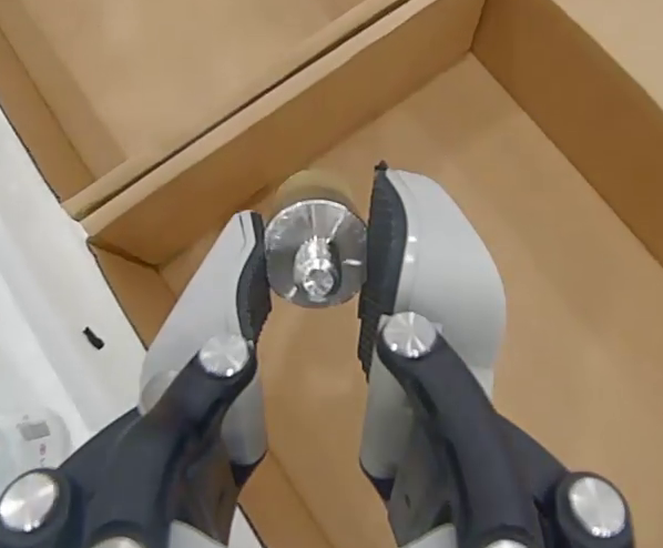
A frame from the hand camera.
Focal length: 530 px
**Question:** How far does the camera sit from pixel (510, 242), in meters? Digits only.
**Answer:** 0.256

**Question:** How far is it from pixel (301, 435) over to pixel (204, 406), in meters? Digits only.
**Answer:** 0.177

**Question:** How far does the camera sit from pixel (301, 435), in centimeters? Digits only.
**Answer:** 25.1

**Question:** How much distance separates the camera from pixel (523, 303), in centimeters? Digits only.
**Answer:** 25.2

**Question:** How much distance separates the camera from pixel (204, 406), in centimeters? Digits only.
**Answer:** 8.3

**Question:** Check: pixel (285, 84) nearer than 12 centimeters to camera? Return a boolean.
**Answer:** False

